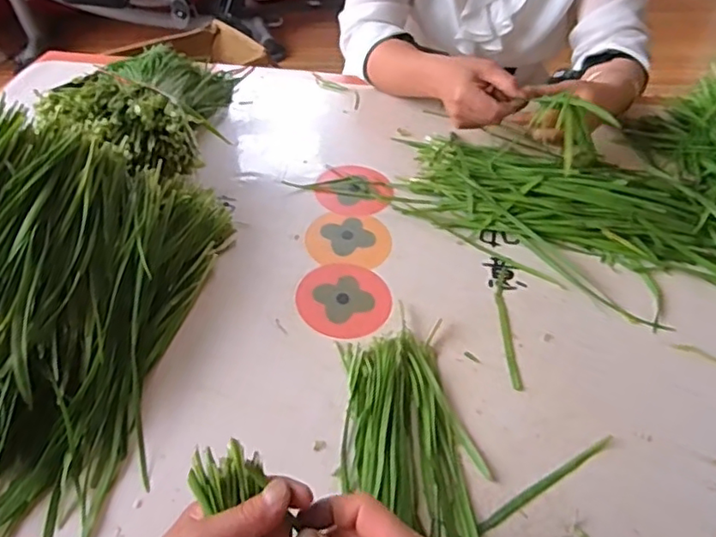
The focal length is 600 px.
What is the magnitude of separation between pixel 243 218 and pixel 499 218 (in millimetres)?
288

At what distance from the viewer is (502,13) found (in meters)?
0.920

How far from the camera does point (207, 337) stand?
0.561 meters

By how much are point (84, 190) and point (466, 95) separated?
1.461 ft

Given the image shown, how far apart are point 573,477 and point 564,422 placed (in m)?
0.047

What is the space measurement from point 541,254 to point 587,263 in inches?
1.81

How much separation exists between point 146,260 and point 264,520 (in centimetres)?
29.0

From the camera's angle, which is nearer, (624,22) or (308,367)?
(308,367)

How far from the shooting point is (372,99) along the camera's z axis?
2.957 feet

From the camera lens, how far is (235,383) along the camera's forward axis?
534 mm

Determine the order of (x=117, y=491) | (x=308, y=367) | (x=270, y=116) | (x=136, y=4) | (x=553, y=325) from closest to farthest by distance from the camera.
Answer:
(x=117, y=491)
(x=308, y=367)
(x=553, y=325)
(x=270, y=116)
(x=136, y=4)

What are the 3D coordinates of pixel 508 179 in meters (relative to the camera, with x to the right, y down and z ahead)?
(0.167, -0.103, 0.719)

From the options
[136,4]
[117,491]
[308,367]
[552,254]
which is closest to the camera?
[117,491]

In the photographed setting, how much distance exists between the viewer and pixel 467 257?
26.34 inches

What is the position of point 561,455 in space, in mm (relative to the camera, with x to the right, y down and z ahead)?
(157, 147, 513)

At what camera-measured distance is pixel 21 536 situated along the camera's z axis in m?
0.421

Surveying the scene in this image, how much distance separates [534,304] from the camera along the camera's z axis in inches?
24.75

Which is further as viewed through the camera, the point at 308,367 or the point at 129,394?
the point at 308,367

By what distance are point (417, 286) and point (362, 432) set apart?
0.587 ft

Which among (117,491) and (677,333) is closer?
(117,491)

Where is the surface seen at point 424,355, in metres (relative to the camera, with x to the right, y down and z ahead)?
(0.056, 0.078, 0.565)

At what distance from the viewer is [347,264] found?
0.645m

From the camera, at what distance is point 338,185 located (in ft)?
2.449
